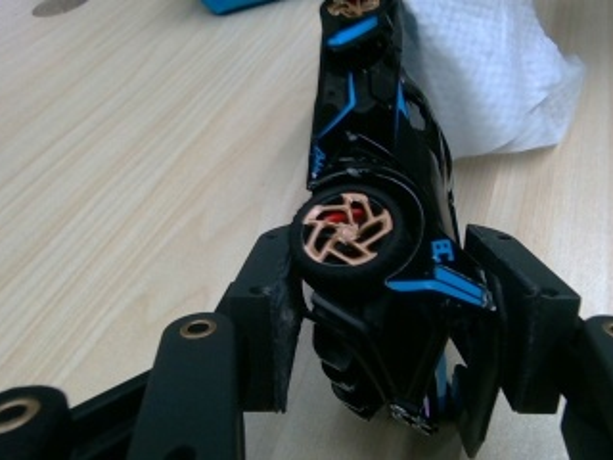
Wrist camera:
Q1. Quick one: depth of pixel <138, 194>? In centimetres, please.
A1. 19.7 cm

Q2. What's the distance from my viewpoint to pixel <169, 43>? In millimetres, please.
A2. 287 mm

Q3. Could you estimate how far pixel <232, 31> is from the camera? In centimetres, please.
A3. 28.2 cm

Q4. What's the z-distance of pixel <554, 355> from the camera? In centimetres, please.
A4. 6.8 cm

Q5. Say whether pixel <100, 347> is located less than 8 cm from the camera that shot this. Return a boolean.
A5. False

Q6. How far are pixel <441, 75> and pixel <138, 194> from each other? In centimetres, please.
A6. 14.0 cm

